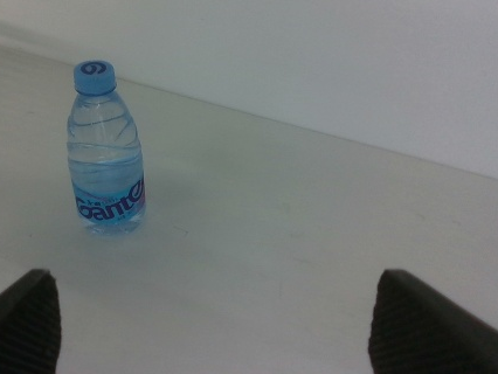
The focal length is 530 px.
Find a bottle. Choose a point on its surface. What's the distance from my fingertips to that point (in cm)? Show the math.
Where the fingertips would meet: pixel (220, 304), depth ≈ 11.9 cm
Bottle: pixel (105, 161), depth ≈ 44.1 cm
Forward = object depth - fingertip depth = 44.1 - 11.9 = 32.2 cm
Right of the fingertips ≈ -7.7 cm
Down from the fingertips ≈ -3.3 cm
Distance = √(forward² + right² + down²) = √(32.2² + (-7.7)² + (-3.3)²) = 33.3 cm
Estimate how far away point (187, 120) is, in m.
0.654
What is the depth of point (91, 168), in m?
0.445
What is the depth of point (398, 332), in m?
0.105
